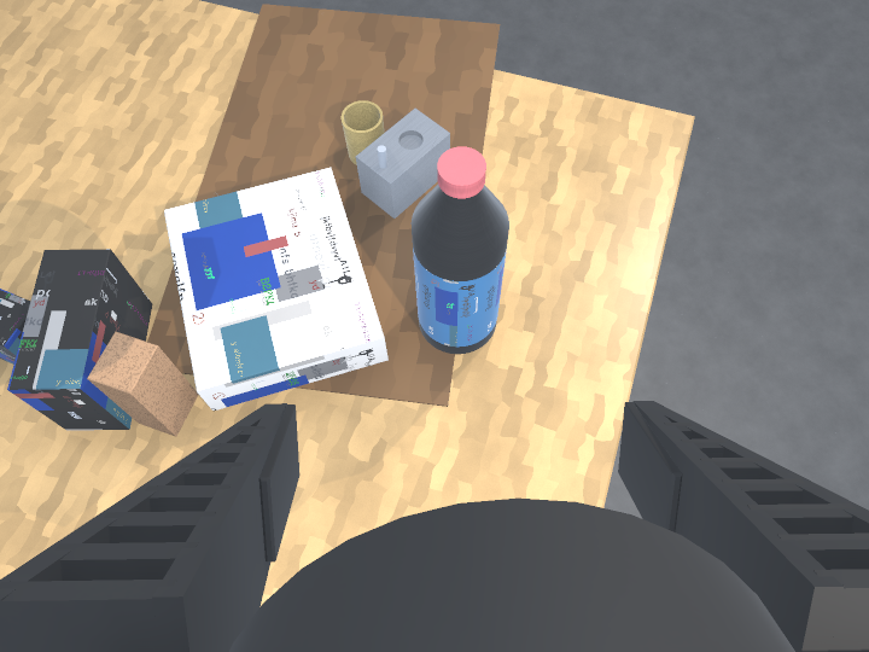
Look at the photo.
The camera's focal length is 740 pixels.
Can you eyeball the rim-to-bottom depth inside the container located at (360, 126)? 5 cm
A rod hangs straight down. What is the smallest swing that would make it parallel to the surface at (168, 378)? 0°
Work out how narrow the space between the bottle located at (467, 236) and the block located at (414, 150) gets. 8 cm
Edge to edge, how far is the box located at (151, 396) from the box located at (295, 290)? 1 cm
